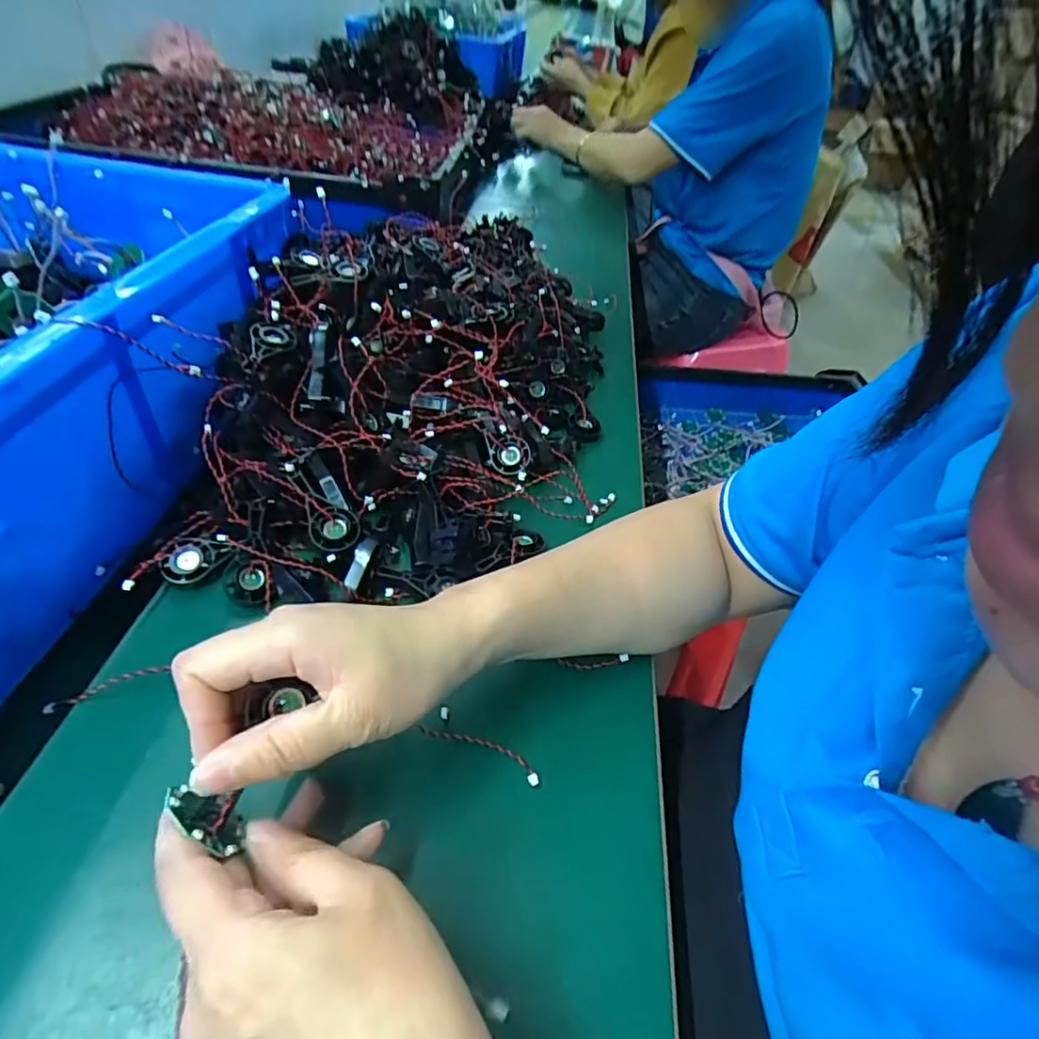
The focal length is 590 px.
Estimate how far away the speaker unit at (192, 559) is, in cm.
35.3
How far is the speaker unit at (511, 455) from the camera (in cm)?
44.2
